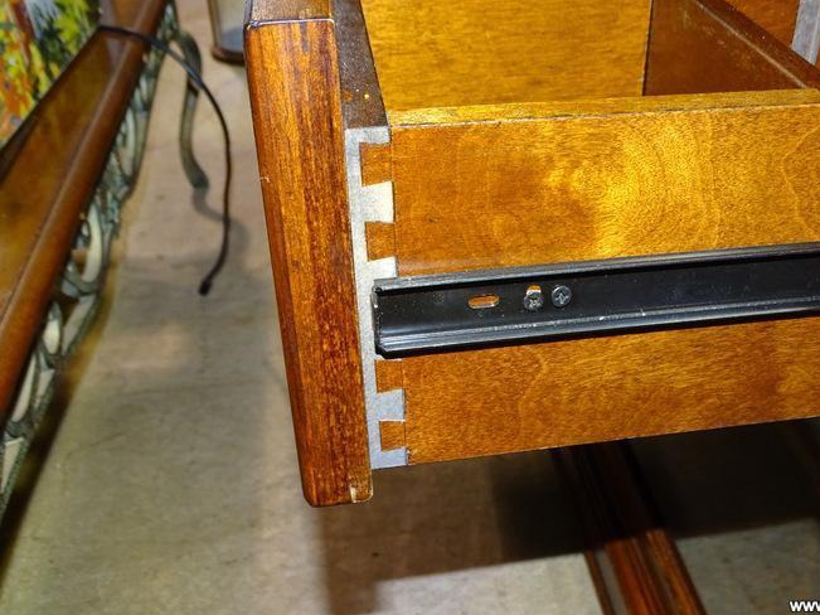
For this image, determine the depth of the metal scroll leg near [190, 112]. Answer in a sentence. Seen from the camera, the metal scroll leg near [190, 112] lies at a depth of 6.4 feet.
